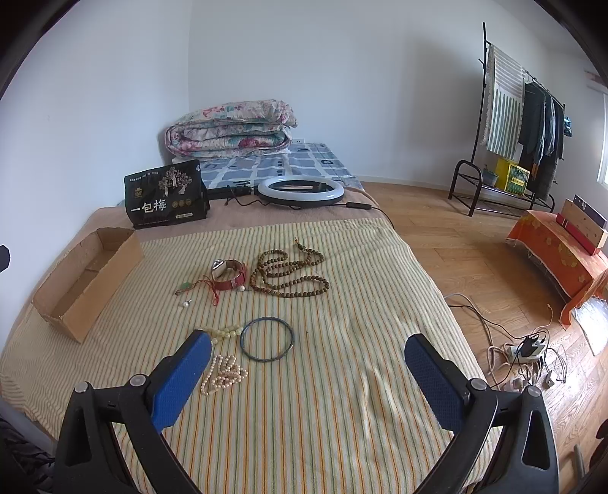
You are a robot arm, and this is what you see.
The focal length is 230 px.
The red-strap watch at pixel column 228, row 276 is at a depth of 382 millimetres.
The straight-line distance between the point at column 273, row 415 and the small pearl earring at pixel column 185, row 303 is 214 millimetres.
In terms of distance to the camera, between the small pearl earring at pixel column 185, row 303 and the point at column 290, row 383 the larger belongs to the small pearl earring at pixel column 185, row 303.
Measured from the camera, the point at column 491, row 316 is 707 millimetres away.
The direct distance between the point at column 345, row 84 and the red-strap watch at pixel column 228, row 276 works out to 1677 millimetres.
